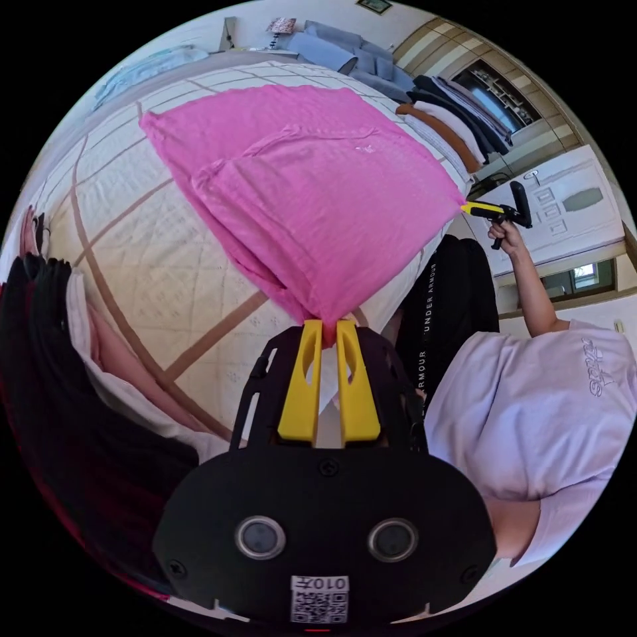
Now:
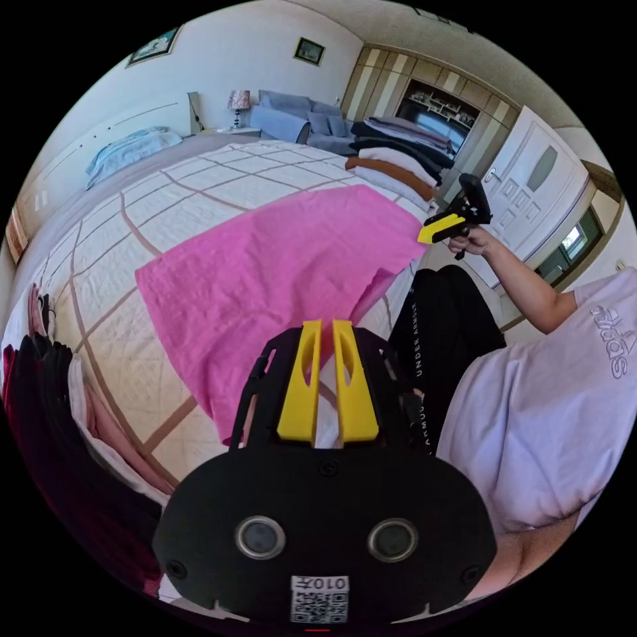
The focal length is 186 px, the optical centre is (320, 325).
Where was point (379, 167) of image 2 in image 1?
[432, 124]
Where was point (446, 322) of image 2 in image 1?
[460, 290]
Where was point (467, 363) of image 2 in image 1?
[469, 334]
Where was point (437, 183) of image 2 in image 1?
[485, 161]
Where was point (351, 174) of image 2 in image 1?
[400, 119]
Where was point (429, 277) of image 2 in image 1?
[453, 245]
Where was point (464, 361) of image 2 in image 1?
[468, 330]
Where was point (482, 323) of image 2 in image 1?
[488, 303]
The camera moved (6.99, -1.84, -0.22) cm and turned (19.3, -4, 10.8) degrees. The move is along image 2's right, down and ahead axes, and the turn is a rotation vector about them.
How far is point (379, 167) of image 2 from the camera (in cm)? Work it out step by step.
In image 1: (432, 124)
Lens distortion: too large to triangulate
Estimated depth ~ 52.8 cm
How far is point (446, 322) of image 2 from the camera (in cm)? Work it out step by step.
In image 1: (460, 290)
Lens distortion: too large to triangulate
Estimated depth ~ 38.5 cm
